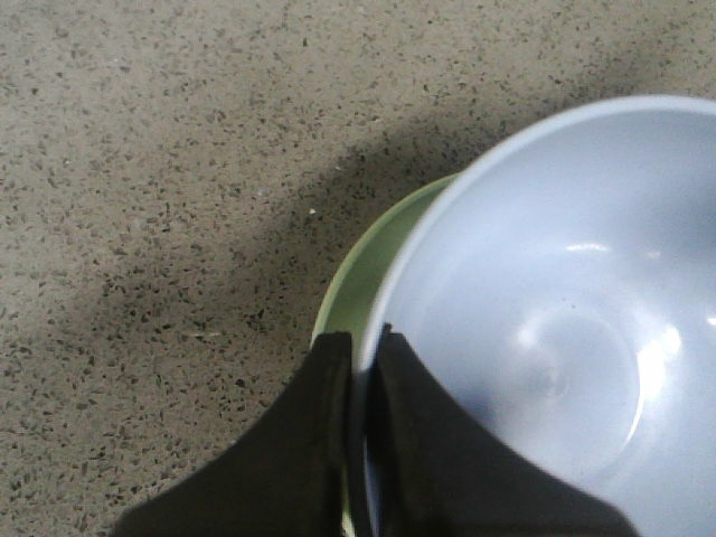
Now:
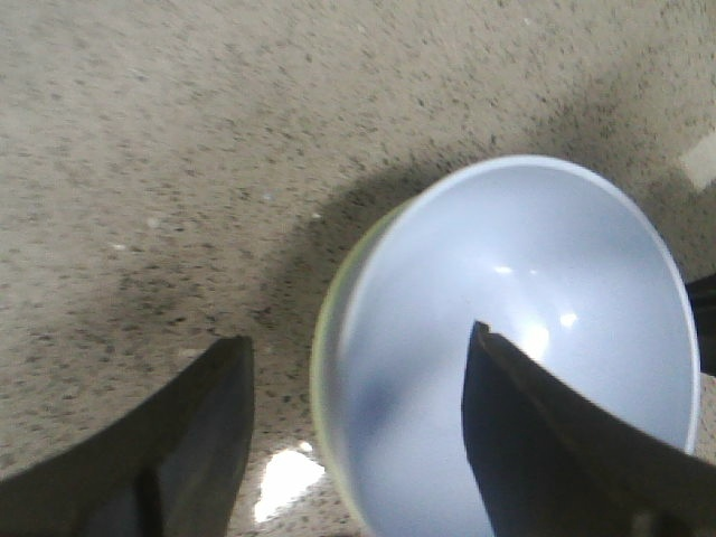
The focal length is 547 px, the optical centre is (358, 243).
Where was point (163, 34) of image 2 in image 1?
[147, 21]
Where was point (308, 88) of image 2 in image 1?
[302, 76]
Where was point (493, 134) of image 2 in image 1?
[503, 120]
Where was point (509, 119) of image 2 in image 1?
[521, 103]
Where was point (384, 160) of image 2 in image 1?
[385, 150]
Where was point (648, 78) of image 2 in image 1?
[672, 56]
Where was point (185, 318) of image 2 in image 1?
[171, 325]
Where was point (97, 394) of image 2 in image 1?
[79, 408]
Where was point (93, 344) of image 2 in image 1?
[74, 354]
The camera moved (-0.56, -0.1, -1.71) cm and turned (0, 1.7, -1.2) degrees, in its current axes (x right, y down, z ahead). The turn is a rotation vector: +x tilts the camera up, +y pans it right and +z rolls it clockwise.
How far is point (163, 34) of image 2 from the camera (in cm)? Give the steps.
Same point in image 1: (147, 21)
Lens distortion: small
Without the rotation = (147, 21) rotated by (0, -1.7, 1.2) degrees = (133, 14)
Disparity in x = 133 - 163 = -30 px
Pixels from centre = 133 - 358 = -225 px
Depth = (focal length · move right - pixels from centre · move ahead) / disparity = (547 · (-0.56) - (-225) · (-1.71)) / (-30) = (-306.32 - 384.75) / (-30) = -691.07 / (-30) = 23.0 cm
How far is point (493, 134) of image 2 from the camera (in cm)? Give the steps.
Same point in image 1: (503, 120)
Lens distortion: small
Without the rotation = (503, 120) rotated by (0, -1.7, 1.2) degrees = (488, 124)
Disparity in y = 124 - 134 = -10 px
Pixels from centre = 124 - 243 = -119 px
Depth = (focal length · move down - pixels from centre · move ahead) / disparity = (547 · (-0.1) - (-119) · (-1.71)) / (-10) = (-54.7 - 203.49) / (-10) = -258.19 / (-10) = 25.8 cm
